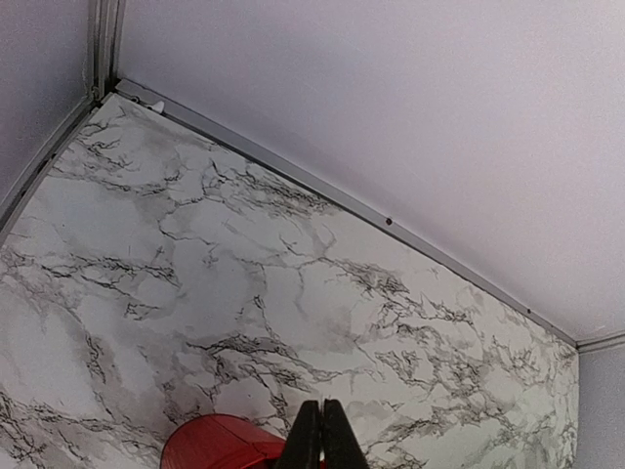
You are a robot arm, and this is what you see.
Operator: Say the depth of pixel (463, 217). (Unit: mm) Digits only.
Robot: 426
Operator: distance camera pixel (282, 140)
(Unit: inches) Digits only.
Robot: 15.2
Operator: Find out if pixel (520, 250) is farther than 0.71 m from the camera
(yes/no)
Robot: no
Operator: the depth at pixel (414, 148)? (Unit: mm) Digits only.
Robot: 351
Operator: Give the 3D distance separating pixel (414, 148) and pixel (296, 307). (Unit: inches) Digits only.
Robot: 8.5
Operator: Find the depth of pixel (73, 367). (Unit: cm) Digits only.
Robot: 20.6
